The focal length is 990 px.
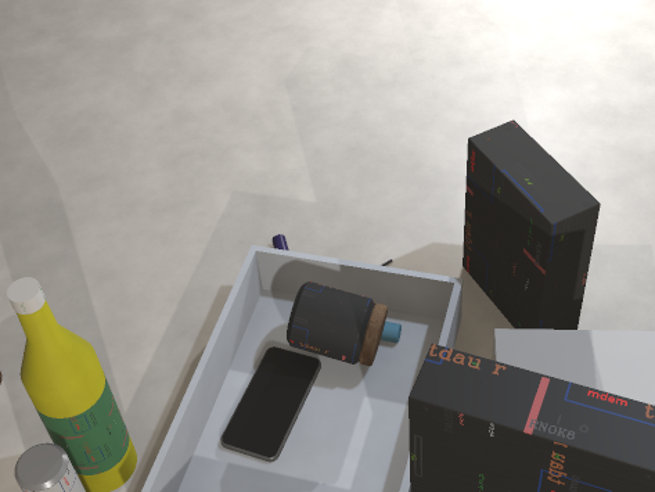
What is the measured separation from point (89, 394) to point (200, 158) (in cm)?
55.5

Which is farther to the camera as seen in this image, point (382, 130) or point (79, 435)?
point (382, 130)

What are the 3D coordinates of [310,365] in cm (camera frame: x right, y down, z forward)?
(-1.9, 14.0, 116.2)

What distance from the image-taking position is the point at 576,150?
139.6 centimetres

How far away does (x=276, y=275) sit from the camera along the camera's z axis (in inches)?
48.44

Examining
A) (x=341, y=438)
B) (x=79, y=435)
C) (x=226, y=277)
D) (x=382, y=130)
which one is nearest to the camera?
(x=79, y=435)

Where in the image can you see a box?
(533,478)

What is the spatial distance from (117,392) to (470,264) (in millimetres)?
459

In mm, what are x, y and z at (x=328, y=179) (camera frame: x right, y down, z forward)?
(2, -93, 1393)

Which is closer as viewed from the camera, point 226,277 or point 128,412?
point 128,412

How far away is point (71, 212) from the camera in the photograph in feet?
4.550

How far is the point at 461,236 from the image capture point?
51.20 inches

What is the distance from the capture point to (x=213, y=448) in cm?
110.3

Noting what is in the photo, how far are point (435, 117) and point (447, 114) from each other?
19 mm

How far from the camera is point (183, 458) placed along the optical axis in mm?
1069

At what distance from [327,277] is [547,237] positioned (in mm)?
291

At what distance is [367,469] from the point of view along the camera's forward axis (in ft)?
3.515

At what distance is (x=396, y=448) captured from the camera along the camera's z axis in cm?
108.6
